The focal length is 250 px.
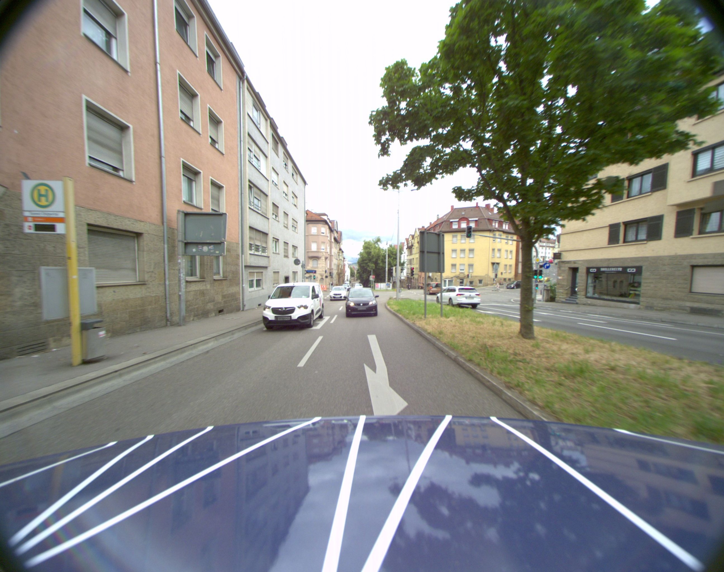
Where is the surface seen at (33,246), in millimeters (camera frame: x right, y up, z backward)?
(-6695, 861, -5160)

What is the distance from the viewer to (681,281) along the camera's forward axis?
14.3 metres

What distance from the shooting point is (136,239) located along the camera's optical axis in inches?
302

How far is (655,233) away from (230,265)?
82.3 feet

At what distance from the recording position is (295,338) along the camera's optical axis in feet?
28.0

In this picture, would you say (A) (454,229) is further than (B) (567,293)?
Yes

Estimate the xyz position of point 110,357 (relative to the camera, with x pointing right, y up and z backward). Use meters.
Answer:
(-5.58, -1.53, -5.62)

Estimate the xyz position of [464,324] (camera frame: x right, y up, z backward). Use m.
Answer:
(3.61, -1.28, -9.09)

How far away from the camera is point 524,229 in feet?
18.2

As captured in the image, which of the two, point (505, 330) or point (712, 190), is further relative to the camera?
point (712, 190)

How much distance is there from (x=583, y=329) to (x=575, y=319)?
392 centimetres

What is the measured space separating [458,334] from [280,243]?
17.8 metres

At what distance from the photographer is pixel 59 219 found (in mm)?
4302

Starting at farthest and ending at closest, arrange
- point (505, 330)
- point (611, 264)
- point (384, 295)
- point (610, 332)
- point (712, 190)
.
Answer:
point (384, 295) → point (611, 264) → point (712, 190) → point (610, 332) → point (505, 330)

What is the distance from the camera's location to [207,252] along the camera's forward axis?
351 inches

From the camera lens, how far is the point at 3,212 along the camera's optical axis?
4.72 meters

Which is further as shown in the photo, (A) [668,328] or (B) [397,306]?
(B) [397,306]

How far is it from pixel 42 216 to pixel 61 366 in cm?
290

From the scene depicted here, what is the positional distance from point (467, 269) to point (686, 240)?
41491 mm

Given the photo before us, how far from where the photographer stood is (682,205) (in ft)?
46.5

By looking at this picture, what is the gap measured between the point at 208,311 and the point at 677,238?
999 inches

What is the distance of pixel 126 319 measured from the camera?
7.26 m

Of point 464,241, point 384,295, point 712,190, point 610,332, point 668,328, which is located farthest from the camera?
point 464,241
